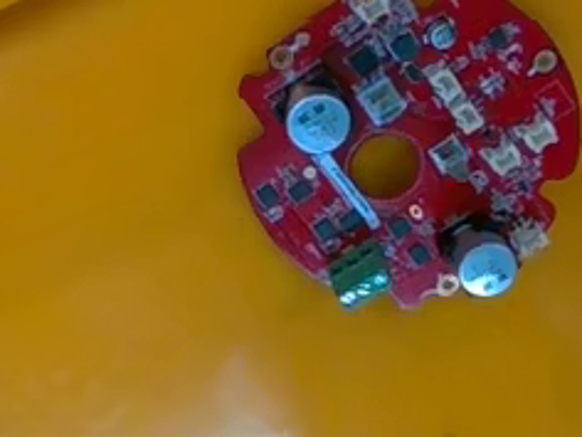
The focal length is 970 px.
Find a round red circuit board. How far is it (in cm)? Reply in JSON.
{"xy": [440, 107], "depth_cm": 25.5}
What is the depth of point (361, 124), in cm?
25.6
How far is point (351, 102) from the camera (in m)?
0.254
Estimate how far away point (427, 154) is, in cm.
26.0
